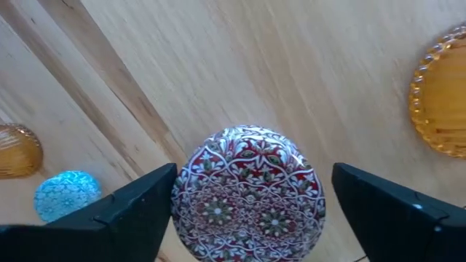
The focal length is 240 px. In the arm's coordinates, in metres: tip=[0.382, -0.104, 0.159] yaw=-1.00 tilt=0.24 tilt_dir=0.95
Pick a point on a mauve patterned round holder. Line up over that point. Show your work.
Mauve patterned round holder: pixel (248, 199)
Spot straight below the gripper: (260, 171)
Error right in the image ≈ -0.004 m
Error up in the image ≈ -0.005 m
Image right, in the arm's axes = (cos(yaw), sin(yaw)) = (cos(-1.00), sin(-1.00)) = (0.540, -0.841)
Image up, in the arm's axes = (-sin(yaw), cos(yaw)) = (0.841, 0.540)
Move = error right × image right + error up × image up = -0.004 × (0.540, -0.841) + (-0.005) × (0.841, 0.540) = (-0.006, 0.001) m
New position = tip + move = (0.382, -0.104) + (-0.006, 0.001) = (0.376, -0.103) m
Distance to move = √((-0.006)² + 0.001²) = 0.006 m
Lined up to begin with (within 0.02 m)? 0.006 < 0.02, so yes
